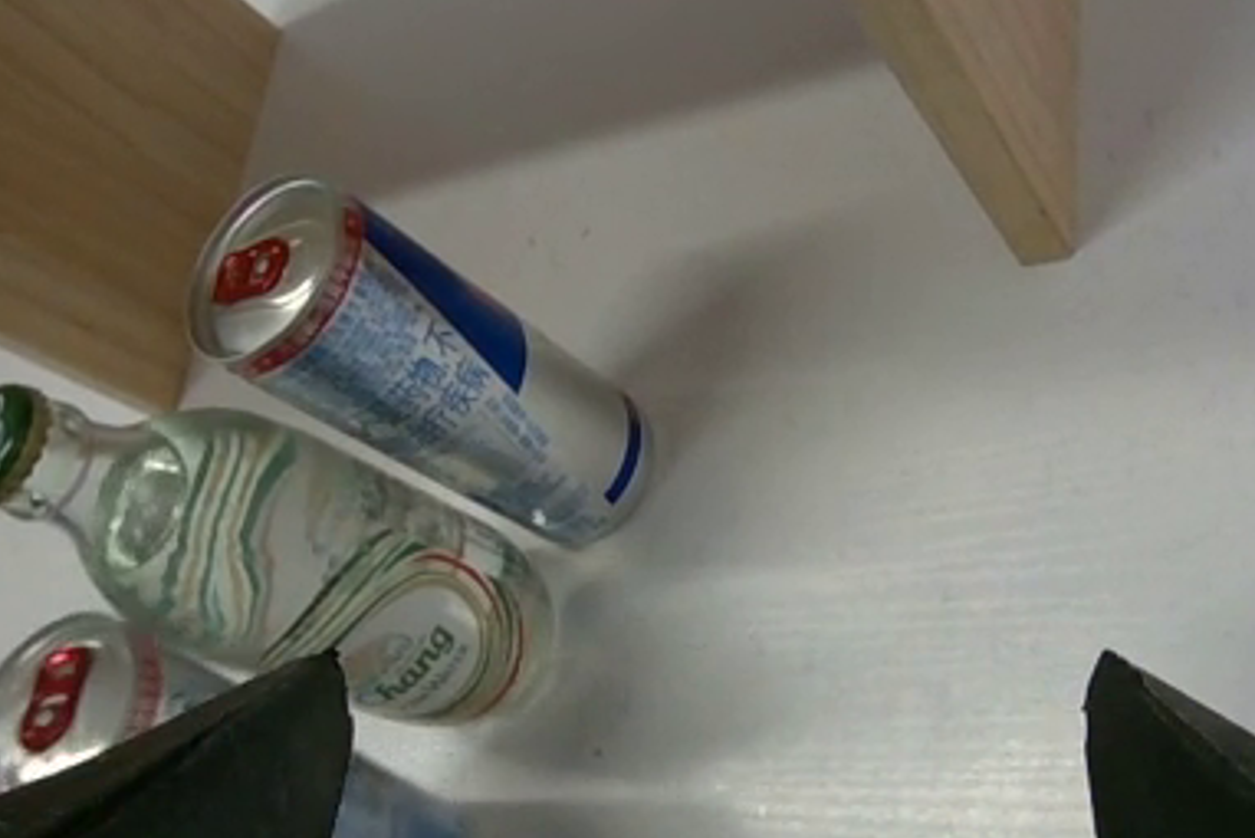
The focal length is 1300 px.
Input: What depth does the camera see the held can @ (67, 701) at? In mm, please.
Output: ~281 mm.
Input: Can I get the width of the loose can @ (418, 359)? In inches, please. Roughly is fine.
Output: ~2 in.
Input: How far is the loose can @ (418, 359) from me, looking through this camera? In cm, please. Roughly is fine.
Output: ~32 cm.
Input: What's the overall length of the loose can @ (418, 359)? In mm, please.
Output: ~136 mm.
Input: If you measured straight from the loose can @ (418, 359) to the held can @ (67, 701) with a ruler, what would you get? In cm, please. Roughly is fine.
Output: ~11 cm.
